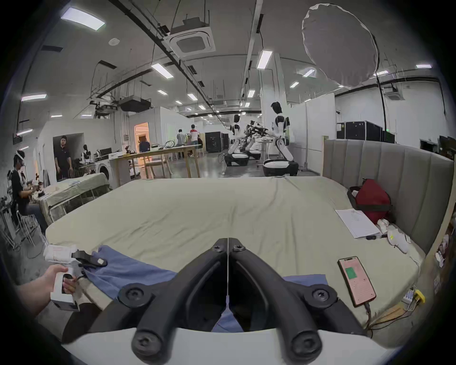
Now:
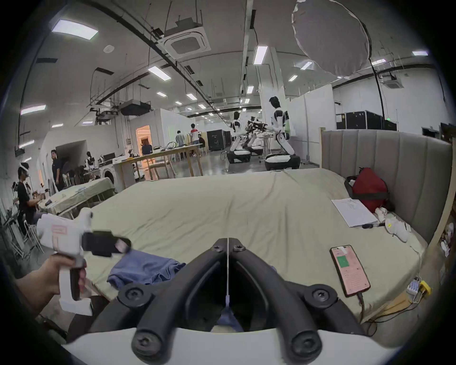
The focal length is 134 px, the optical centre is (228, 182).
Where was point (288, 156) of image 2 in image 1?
[287, 162]
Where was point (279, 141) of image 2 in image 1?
[278, 146]
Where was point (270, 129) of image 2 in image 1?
[271, 134]
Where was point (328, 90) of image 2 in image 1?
[330, 99]
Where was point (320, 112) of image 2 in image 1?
[321, 121]
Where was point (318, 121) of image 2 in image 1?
[318, 129]
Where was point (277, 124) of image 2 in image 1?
[277, 129]
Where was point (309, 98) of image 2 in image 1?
[310, 105]
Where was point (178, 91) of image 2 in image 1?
[179, 90]
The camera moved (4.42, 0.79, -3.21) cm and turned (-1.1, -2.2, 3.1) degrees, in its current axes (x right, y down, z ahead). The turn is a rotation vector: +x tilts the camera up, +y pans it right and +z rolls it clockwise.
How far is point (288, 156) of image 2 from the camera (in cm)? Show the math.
Match in image 1: (287, 162)
Lens distortion: too large to triangulate
Depth by eye: about 238.8 cm
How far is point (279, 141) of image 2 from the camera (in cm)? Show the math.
Match in image 1: (278, 146)
Lens distortion: small
Without the rotation = (278, 146) rotated by (1.1, 2.2, -3.1) degrees = (282, 140)
Parallax in x = 282 - 279 = 3 px, too small to triangulate
Depth by eye: about 243.3 cm
